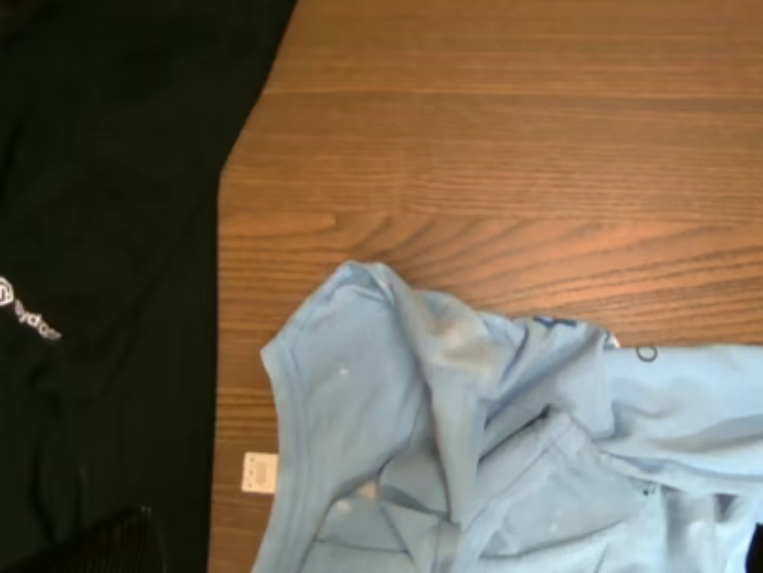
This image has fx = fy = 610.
Which side of the T-shirt at (534, 475) would you tap to send it toward the middle of the picture, left or right? Answer: right
If the camera rolled a half turn around its lens axis, which side of the image would the T-shirt at (534, 475) be on, left or right? Answer: left
